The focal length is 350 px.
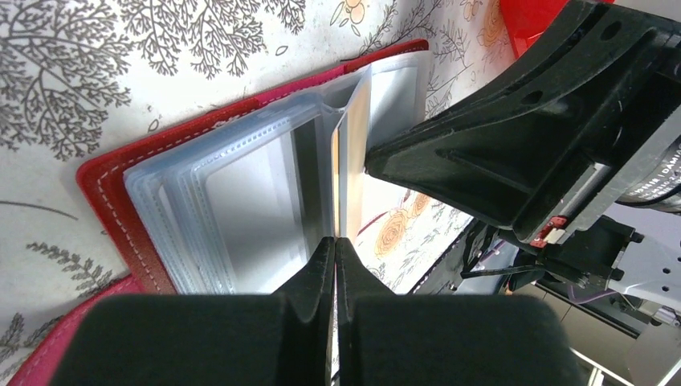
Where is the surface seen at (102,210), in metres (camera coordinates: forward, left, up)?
(0.096, 0.067, -0.004)

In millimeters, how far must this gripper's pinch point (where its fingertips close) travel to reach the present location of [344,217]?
18

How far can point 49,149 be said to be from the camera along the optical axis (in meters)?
0.083

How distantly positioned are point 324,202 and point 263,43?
2.76 inches

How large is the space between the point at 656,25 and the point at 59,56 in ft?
0.590

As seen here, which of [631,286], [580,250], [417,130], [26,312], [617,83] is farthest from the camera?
[580,250]

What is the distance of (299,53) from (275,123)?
0.032m

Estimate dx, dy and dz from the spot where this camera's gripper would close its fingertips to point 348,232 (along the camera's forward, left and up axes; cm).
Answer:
(2.4, -0.5, 0.1)

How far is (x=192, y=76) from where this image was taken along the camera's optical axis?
0.102 metres

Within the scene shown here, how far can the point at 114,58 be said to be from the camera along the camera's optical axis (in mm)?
86

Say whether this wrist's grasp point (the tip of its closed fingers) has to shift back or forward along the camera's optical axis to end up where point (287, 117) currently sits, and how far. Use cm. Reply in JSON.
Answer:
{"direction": "back", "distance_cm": 3.1}

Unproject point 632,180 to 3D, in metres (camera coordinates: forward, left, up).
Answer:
(0.142, -0.121, 0.007)

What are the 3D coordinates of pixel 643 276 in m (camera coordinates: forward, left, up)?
(0.362, -0.320, -0.084)

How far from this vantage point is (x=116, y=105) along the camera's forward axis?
0.296 feet

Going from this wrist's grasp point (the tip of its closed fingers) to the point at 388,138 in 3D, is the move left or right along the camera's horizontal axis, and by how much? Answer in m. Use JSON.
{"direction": "right", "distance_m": 0.026}

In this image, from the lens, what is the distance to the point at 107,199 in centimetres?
9.5

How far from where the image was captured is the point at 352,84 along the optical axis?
14.4cm

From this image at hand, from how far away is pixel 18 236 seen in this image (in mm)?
86

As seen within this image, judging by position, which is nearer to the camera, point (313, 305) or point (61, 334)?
point (313, 305)

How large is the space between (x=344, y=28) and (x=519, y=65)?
8.6 cm

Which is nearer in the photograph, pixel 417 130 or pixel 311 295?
pixel 311 295

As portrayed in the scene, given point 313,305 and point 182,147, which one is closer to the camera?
point 313,305

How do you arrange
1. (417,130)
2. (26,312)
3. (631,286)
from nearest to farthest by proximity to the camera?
(26,312), (417,130), (631,286)

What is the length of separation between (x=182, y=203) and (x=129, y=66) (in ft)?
0.126

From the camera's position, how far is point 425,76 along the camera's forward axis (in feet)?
0.612

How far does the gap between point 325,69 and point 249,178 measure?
0.187ft

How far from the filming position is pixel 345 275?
9.7 cm
